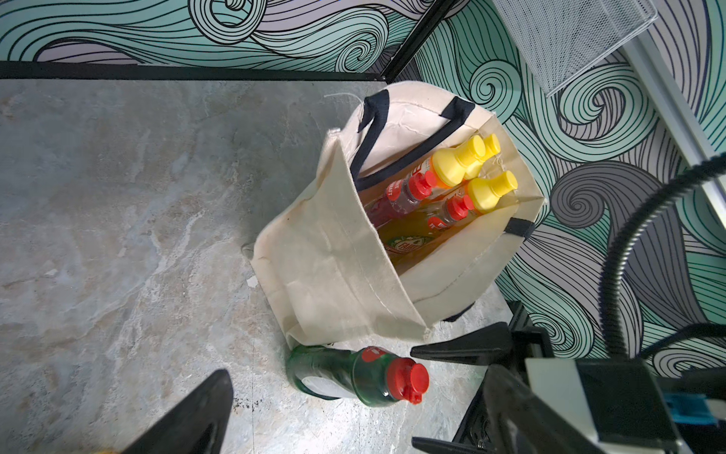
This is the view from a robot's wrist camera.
Say whether the arm needs to shift left or right to align with the shopping bag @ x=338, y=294.
a) left
b) right
a)
How far sideways, vertically and forward or back is the dark green Fairy bottle @ x=376, y=377 from the tool tip?
a) right: 0.02 m, down: 0.12 m and forward: 0.08 m
b) right: 0.02 m, up: 0.12 m and forward: 0.08 m
a)
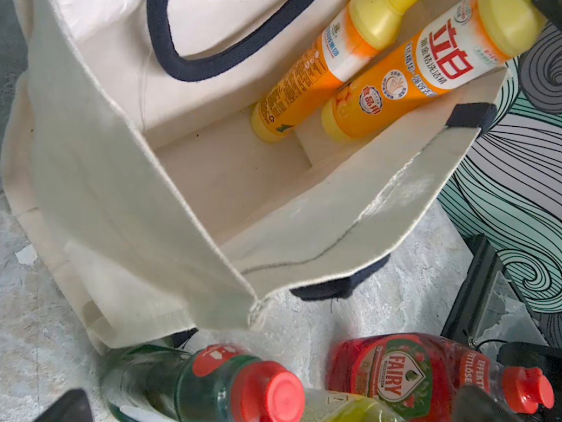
Say whether the arm needs to shift left or right to align with the orange yellow-capped plastic bottle @ x=359, y=32.
a) right
b) left
a)
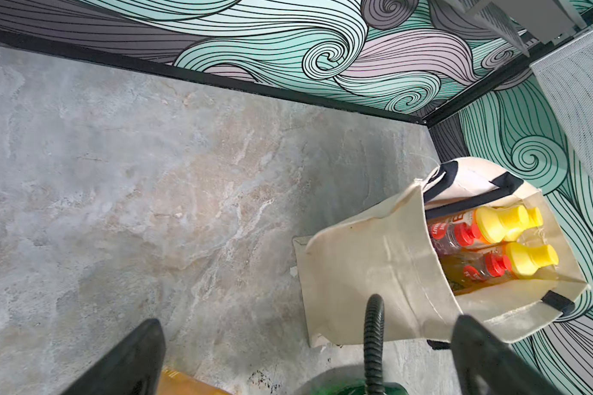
Say whether the arm needs to shift left or right to align with the red cap @ x=497, y=263.
a) right
b) left
a)
